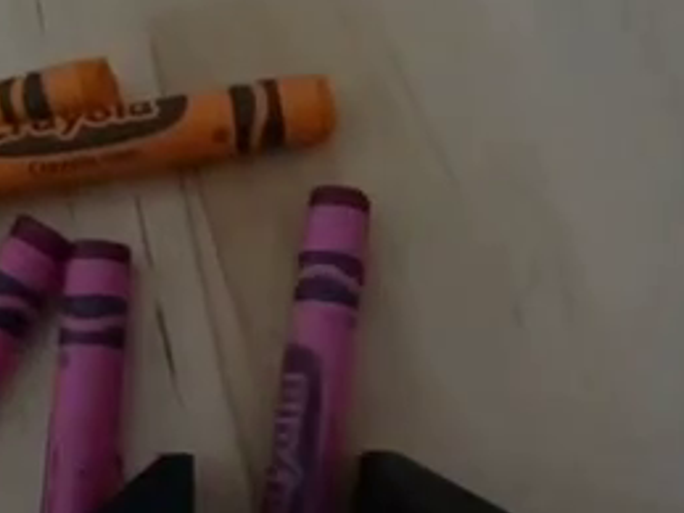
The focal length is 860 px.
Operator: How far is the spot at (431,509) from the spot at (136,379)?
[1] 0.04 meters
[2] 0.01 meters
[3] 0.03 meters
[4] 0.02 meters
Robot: [1]
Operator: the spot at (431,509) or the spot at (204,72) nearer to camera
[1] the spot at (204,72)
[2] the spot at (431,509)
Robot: [2]
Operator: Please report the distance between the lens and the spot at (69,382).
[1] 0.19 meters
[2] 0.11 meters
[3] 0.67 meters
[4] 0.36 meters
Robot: [2]
